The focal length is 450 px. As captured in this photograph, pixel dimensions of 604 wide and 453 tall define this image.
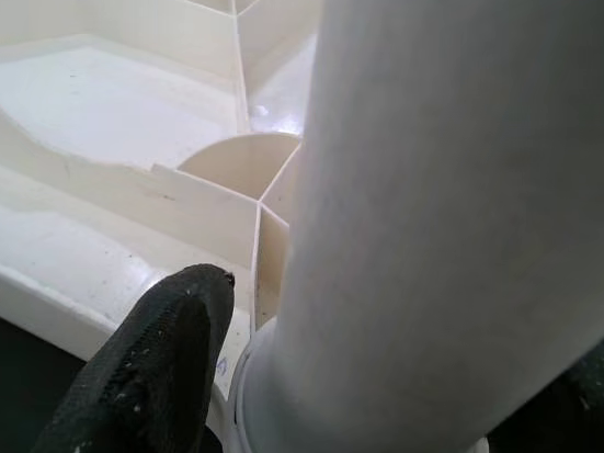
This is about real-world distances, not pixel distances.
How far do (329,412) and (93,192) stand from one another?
0.15 m

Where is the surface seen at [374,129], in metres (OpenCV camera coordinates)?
(0.008, -0.010, 0.047)

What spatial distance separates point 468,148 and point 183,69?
0.24m

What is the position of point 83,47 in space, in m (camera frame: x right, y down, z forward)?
(-0.128, -0.105, 0.255)

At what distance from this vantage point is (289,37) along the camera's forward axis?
285 millimetres

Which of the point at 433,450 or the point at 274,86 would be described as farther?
the point at 274,86

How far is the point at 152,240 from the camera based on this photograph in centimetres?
16.8

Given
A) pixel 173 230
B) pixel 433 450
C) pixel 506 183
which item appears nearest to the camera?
pixel 506 183

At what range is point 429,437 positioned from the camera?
2.38 inches

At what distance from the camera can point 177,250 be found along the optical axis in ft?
0.55

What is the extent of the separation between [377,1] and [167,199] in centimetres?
13.7

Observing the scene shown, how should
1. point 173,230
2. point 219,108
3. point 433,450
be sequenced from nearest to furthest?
point 433,450 < point 173,230 < point 219,108

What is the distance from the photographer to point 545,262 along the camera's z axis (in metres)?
0.05

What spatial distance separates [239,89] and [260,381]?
0.628 feet

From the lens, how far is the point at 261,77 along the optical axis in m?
0.25

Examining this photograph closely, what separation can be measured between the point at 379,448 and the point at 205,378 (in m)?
0.03

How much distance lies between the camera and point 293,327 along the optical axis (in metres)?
0.06

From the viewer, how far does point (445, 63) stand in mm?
39

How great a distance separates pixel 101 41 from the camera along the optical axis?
0.26 m

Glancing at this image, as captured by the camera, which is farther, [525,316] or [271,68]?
[271,68]

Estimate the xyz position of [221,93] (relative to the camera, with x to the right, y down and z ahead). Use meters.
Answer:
(-0.045, -0.074, 0.244)

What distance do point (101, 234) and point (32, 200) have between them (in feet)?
0.12

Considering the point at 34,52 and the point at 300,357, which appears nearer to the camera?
the point at 300,357
